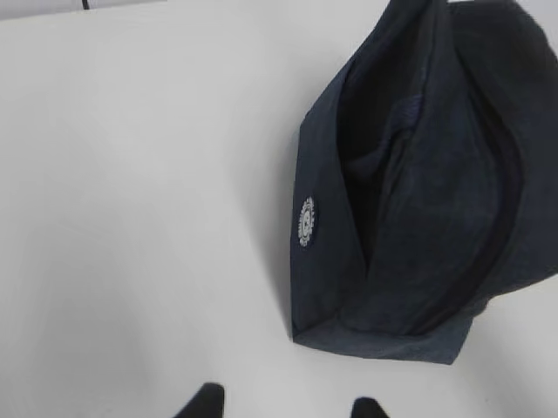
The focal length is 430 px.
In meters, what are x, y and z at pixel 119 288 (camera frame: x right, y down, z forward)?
(-0.127, 0.074, 0.343)

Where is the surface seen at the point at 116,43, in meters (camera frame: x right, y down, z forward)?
(-0.180, -0.169, 0.479)

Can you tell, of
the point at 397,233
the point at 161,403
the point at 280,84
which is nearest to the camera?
the point at 397,233

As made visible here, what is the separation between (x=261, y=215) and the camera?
39.2cm

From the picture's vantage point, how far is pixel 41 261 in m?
0.35

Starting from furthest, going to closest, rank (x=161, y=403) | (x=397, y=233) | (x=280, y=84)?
(x=280, y=84)
(x=161, y=403)
(x=397, y=233)

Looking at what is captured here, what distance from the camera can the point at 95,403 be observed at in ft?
0.99

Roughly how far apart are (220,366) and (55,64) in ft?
1.16

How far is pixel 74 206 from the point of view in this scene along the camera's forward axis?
14.72 inches

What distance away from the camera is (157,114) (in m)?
0.43

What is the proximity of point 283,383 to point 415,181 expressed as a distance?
19.9cm

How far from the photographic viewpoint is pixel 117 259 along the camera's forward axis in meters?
0.35

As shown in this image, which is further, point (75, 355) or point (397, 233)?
point (75, 355)

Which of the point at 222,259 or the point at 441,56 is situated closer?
the point at 441,56

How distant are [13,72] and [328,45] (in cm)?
34.3

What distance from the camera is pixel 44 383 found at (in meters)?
0.30

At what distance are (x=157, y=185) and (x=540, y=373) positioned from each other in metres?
0.36

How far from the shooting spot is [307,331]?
310 mm

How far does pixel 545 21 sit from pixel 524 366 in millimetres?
490

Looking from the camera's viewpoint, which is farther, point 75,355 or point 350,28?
point 350,28

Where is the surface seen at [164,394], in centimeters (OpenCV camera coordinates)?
(-8.2, 14.3, 31.0)

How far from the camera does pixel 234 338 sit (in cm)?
33.5

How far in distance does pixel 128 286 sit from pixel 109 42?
0.29 meters
